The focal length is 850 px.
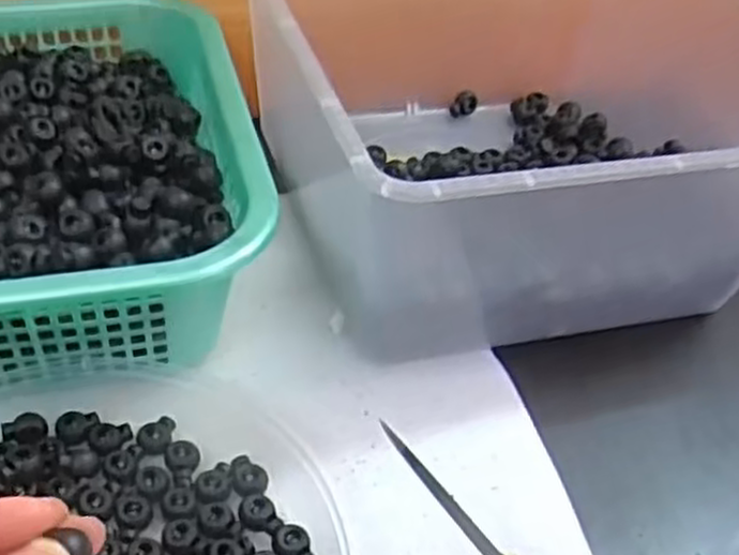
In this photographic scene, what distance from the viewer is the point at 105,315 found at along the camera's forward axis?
39.6 centimetres

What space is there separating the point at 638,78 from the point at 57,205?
420mm

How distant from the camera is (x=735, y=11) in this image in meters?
0.56

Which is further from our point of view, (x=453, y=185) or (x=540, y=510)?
(x=540, y=510)

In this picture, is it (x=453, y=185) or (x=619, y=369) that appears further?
(x=619, y=369)

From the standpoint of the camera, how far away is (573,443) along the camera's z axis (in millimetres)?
476

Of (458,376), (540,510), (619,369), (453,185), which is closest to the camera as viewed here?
(453,185)

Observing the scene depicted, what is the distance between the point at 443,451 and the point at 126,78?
0.31 m

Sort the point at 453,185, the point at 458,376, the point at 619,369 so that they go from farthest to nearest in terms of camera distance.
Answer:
the point at 619,369
the point at 458,376
the point at 453,185

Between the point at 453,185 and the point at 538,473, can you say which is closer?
the point at 453,185

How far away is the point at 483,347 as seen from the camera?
0.50 m

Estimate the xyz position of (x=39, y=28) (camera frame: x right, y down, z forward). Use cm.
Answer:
(-22.1, -16.4, 56.9)

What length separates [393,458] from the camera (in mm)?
430

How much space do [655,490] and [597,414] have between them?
0.06m

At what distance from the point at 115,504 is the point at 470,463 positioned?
0.584ft

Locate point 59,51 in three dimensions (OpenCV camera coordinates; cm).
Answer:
(-20.7, -14.8, 56.7)

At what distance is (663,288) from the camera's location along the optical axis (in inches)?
19.86

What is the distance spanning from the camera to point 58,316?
15.31 inches

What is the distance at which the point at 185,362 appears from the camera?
1.462 feet

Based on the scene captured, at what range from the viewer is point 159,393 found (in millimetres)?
443

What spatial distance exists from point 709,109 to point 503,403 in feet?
0.88

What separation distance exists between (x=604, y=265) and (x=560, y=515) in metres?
0.14

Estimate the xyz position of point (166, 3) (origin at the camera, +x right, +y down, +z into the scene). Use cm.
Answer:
(-13.4, -17.7, 56.9)
